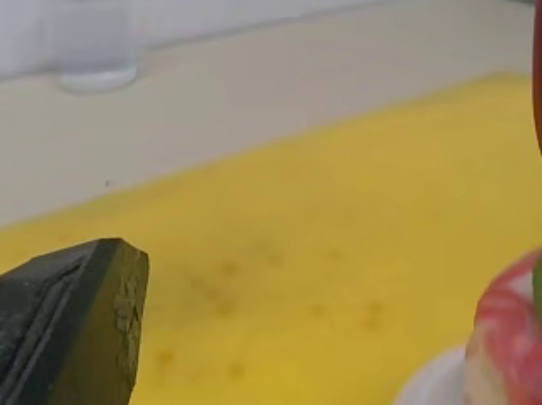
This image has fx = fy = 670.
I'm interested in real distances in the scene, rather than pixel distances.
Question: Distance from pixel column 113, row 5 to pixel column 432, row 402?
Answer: 18.4 in

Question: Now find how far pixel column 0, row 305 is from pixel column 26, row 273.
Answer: 0.3 in

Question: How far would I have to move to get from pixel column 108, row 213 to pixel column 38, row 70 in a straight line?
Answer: 12.1 in

